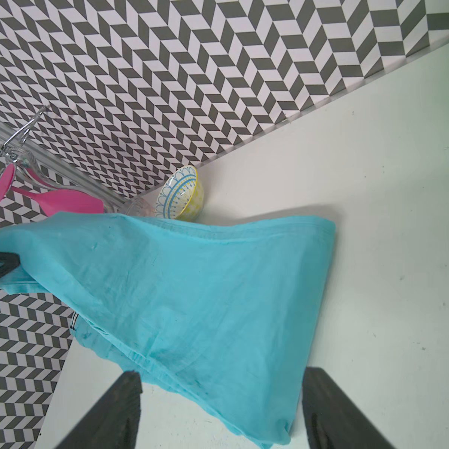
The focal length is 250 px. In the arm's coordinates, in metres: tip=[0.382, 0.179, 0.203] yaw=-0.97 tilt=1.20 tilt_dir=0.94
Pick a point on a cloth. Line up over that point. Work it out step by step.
Cloth: at (202, 300)
Spot straight below the gripper: (354, 404)
Error right in the picture ≈ -0.145 m
Error up in the picture ≈ 0.113 m
Picture right, in the arm's axes = (cos(yaw), sin(yaw)) = (cos(-0.97), sin(-0.97)) = (0.565, -0.825)
Picture up, in the arm's axes = (-sin(yaw), cos(yaw)) = (0.825, 0.565)
Move = error right × picture right + error up × picture up = -0.145 × (0.565, -0.825) + 0.113 × (0.825, 0.565) = (0.011, 0.183) m
Target = tip + move = (0.382, 0.179) + (0.011, 0.183) = (0.393, 0.362) m
Distance to move = √(0.011² + 0.183²) = 0.183 m
Already lined up (within 0.02 m)? 0.183 ≥ 0.02, so no
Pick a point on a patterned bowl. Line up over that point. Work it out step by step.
Patterned bowl: at (183, 186)
Spot straight below the gripper: (354, 404)
Error right in the picture ≈ -0.197 m
Error up in the picture ≈ 0.347 m
Picture right, in the arm's axes = (cos(yaw), sin(yaw)) = (cos(-0.97), sin(-0.97)) = (0.565, -0.825)
Picture up, in the arm's axes = (-sin(yaw), cos(yaw)) = (0.825, 0.565)
Move = error right × picture right + error up × picture up = -0.197 × (0.565, -0.825) + 0.347 × (0.825, 0.565) = (0.175, 0.359) m
Target = tip + move = (0.382, 0.179) + (0.175, 0.359) = (0.557, 0.538) m
Distance to move = √(0.175² + 0.359²) = 0.399 m
Already lined up (within 0.02 m)? 0.399 ≥ 0.02, so no
